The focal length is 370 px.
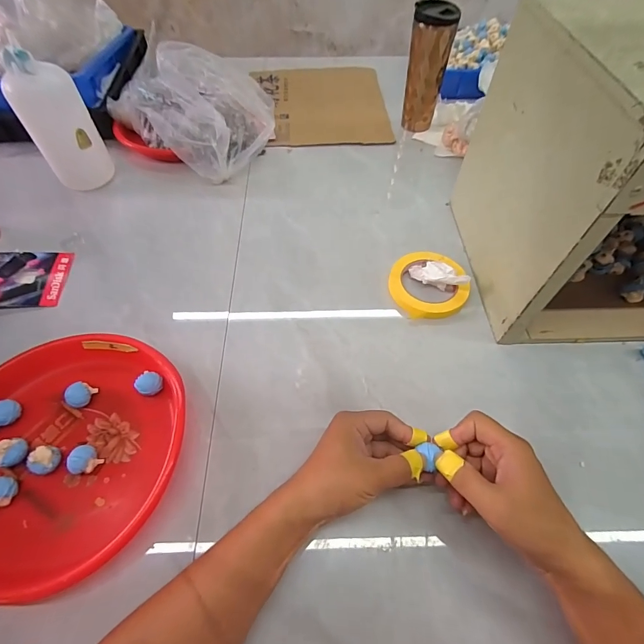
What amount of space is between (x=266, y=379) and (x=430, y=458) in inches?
8.28

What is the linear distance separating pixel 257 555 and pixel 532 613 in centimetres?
24.5

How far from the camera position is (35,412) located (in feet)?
1.35

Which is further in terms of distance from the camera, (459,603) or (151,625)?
(459,603)

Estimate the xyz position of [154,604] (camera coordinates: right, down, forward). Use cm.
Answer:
(-13.1, 22.0, 28.4)

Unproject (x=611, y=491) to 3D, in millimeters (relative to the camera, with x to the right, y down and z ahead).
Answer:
(297, 174, 375)

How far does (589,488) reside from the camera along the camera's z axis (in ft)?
1.24

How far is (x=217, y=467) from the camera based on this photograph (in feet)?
1.28

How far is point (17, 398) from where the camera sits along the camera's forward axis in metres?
0.41

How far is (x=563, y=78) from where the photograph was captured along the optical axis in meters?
0.34

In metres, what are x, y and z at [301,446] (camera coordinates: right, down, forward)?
(-0.023, 0.137, 0.399)

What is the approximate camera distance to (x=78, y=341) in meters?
0.43

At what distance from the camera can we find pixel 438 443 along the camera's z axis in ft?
1.14

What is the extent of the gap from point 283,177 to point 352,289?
11.23 inches

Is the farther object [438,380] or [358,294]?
[358,294]

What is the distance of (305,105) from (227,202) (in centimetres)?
34.1

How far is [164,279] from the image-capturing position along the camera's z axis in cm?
53.1

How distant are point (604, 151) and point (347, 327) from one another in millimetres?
309

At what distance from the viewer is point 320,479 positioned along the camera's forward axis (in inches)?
12.52

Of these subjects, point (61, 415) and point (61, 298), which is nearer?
point (61, 415)

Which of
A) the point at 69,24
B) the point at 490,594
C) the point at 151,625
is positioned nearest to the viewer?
the point at 151,625

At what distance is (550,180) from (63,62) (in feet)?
2.85

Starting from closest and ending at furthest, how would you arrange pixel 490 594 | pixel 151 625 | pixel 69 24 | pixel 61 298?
1. pixel 151 625
2. pixel 490 594
3. pixel 61 298
4. pixel 69 24
